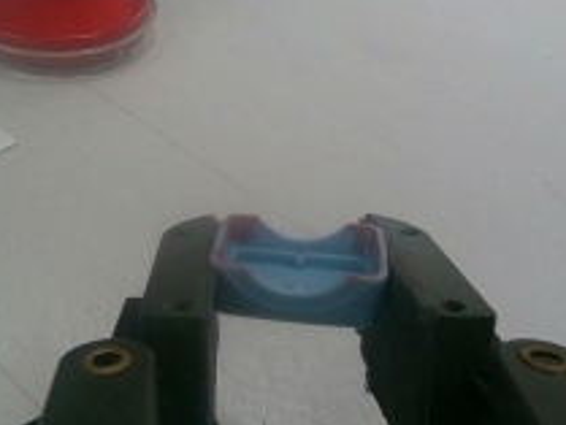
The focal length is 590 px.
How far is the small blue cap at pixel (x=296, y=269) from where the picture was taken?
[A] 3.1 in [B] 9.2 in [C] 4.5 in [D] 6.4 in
A
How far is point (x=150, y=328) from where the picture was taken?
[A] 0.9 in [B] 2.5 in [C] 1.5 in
B
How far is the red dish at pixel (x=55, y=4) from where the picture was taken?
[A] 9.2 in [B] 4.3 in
A
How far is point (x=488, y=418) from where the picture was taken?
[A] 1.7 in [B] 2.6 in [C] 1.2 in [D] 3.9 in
B
